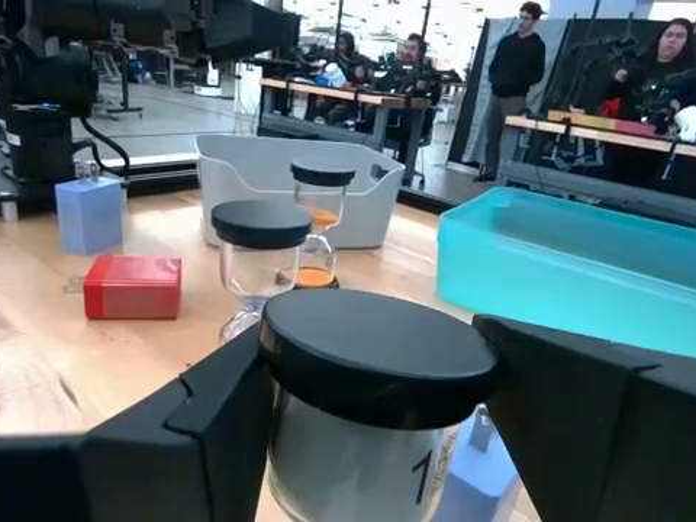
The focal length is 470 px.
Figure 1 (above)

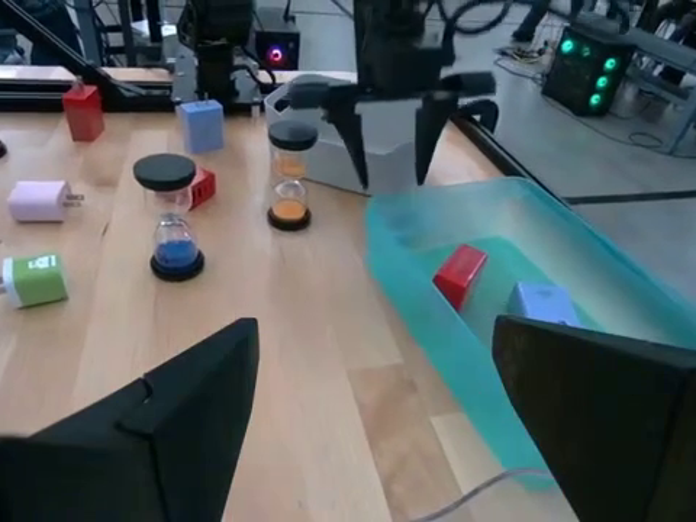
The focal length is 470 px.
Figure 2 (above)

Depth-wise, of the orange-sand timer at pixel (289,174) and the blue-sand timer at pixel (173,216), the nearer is the blue-sand timer.
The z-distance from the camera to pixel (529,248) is 48.1 cm.
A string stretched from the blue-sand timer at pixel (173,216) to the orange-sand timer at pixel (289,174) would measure 11.8 cm.
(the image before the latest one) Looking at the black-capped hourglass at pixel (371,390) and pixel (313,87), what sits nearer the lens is the black-capped hourglass at pixel (371,390).
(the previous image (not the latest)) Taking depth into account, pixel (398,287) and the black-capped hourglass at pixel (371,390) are 32.7 cm apart.
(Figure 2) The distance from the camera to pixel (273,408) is 32.0 cm.
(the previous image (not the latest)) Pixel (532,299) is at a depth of 33.0 cm.
